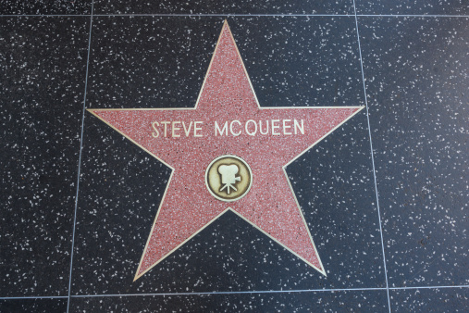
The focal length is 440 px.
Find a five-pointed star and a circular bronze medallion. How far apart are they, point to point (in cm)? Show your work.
Five-pointed star: pixel (210, 144), depth ≈ 139.7 cm
Circular bronze medallion: pixel (228, 178), depth ≈ 137.3 cm
Gap in the image plane ≈ 12.1 cm
Depth gap = 139.7 − 137.3 = 2.4 cm
Total distance = √(gap in the image plane² + depth gap²) = √(12.1² + 2.4²) = 12.3 cm
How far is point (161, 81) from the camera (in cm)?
143.2
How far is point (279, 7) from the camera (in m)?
1.49
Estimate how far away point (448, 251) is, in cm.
136.0
